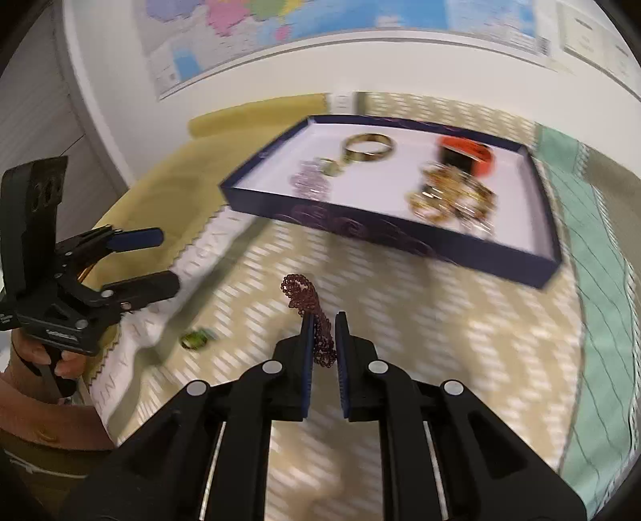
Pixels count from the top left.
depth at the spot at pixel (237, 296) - 0.172m
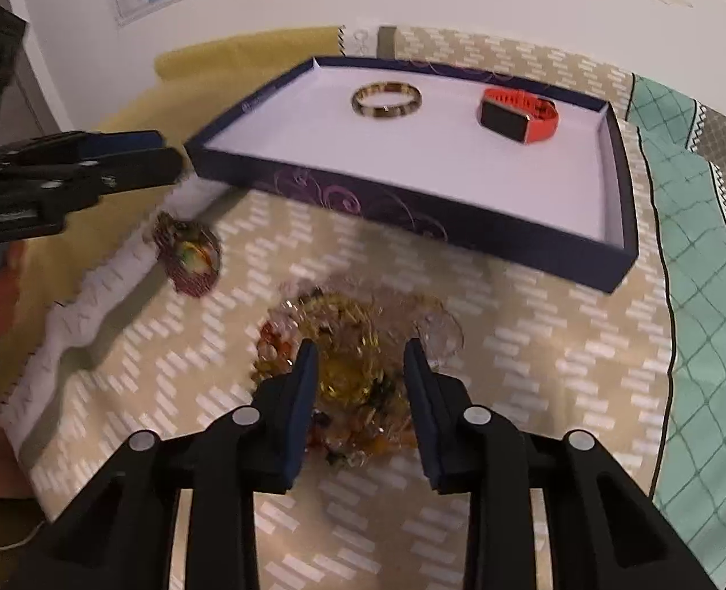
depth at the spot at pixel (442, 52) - 0.310m
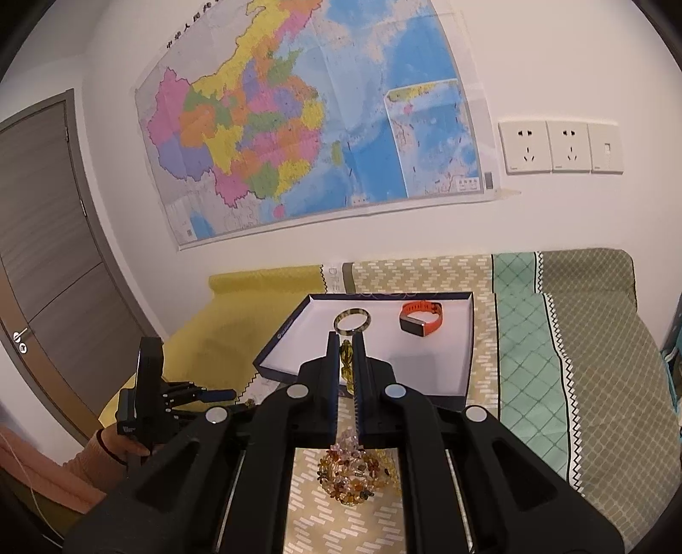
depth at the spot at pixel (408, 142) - 0.383m
